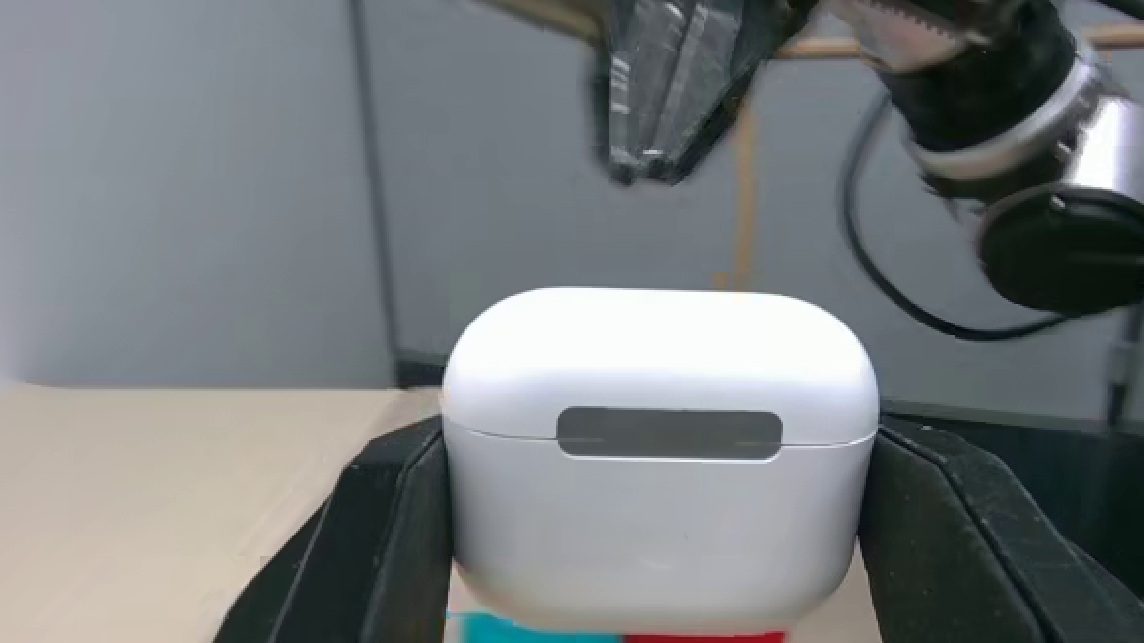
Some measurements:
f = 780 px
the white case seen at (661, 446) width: 0.048 m.
